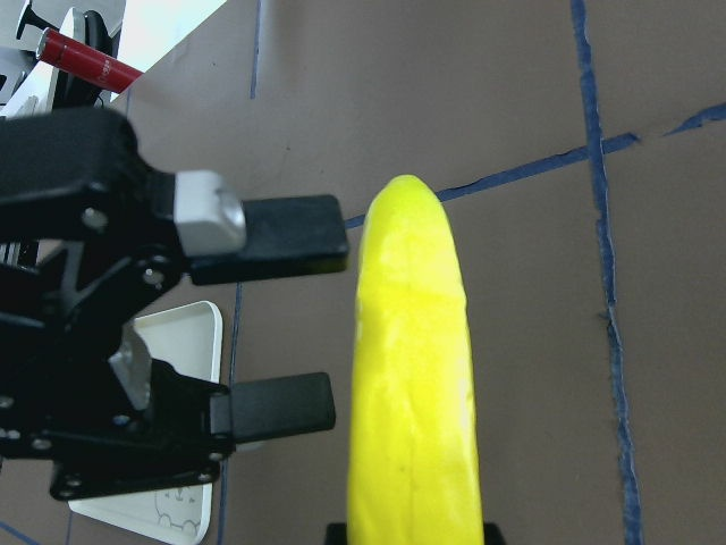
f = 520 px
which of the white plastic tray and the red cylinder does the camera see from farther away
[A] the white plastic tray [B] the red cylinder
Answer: B
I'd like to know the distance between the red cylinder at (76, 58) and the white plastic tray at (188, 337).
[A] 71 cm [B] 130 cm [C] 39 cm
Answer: A
